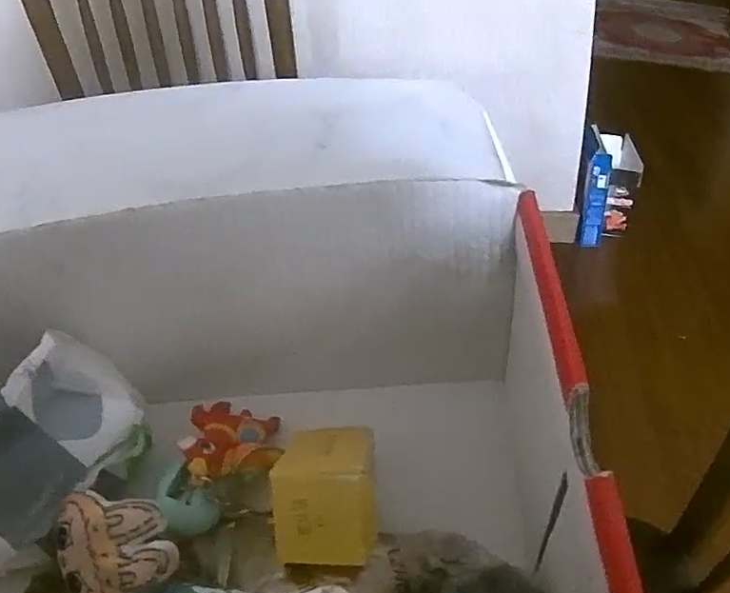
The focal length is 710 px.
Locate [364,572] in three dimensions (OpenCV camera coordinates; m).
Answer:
(0.000, 0.087, 0.213)

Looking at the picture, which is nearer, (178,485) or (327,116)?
(178,485)

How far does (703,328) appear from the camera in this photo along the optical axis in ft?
4.45

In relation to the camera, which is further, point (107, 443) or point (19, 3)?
point (19, 3)

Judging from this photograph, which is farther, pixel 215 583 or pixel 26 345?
pixel 26 345

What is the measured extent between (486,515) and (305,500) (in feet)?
0.32

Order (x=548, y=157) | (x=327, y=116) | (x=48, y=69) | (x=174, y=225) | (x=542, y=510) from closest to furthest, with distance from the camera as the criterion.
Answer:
(x=542, y=510)
(x=174, y=225)
(x=327, y=116)
(x=48, y=69)
(x=548, y=157)

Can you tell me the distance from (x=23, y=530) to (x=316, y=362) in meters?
0.14

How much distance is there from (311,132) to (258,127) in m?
0.04

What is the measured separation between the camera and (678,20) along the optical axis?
2.43m

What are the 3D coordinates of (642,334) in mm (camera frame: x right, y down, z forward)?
(555, 59, 1347)

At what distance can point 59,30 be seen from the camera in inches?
43.57

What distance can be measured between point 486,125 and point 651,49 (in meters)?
2.13

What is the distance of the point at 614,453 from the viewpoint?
115.5 cm

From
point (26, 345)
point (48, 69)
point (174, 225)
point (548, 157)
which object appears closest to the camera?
point (174, 225)

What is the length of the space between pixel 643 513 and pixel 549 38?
848 mm

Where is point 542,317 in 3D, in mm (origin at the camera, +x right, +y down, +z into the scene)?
(56, 5, 219)

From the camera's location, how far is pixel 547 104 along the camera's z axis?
52.03 inches

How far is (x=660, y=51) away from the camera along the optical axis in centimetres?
224.3

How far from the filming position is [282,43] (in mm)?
1141

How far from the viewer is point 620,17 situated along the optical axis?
94.76 inches

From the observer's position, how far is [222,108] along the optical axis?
537 mm

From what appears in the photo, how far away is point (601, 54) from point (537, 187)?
3.438 ft
